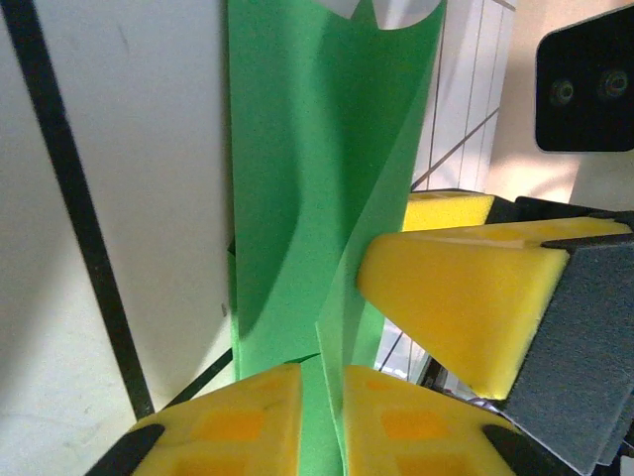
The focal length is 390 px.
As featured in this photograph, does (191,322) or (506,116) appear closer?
(191,322)

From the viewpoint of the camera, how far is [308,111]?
9.6 cm

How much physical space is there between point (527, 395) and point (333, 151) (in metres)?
0.07

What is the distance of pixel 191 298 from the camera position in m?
0.08

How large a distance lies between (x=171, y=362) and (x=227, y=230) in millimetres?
30

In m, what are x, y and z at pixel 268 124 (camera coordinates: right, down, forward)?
(-0.010, -0.026, 0.087)

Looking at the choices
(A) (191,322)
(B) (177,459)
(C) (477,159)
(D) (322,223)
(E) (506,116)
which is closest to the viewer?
(B) (177,459)

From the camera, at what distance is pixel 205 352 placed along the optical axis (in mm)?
89

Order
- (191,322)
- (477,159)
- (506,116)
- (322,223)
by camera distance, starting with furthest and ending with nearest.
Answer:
(506,116)
(477,159)
(322,223)
(191,322)

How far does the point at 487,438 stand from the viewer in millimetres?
60

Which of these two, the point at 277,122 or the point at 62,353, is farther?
the point at 277,122

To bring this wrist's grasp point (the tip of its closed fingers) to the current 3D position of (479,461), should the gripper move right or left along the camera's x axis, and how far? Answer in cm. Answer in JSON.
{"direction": "right", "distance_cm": 2.2}

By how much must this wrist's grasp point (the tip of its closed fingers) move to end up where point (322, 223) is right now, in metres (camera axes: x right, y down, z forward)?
(0.001, -0.039, 0.017)

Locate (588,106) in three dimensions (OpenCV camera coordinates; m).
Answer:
(0.090, -0.044, 0.128)

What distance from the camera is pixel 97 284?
0.06 metres

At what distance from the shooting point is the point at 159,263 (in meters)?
0.07

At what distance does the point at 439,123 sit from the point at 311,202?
0.519ft

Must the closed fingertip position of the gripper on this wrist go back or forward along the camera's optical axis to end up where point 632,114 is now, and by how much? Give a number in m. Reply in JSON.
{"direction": "forward", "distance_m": 0.024}

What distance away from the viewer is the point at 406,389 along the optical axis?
7.7 centimetres

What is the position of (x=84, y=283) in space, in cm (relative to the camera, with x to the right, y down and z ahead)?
(-3.6, 0.7, 6.1)

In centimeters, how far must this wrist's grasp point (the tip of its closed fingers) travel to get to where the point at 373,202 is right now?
4.7

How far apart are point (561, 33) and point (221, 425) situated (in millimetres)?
153

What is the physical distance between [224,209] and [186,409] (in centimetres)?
4.0

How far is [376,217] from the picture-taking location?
103 mm

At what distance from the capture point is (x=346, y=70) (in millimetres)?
105

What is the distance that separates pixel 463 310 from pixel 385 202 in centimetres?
3.7

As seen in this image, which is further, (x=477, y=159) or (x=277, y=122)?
(x=477, y=159)
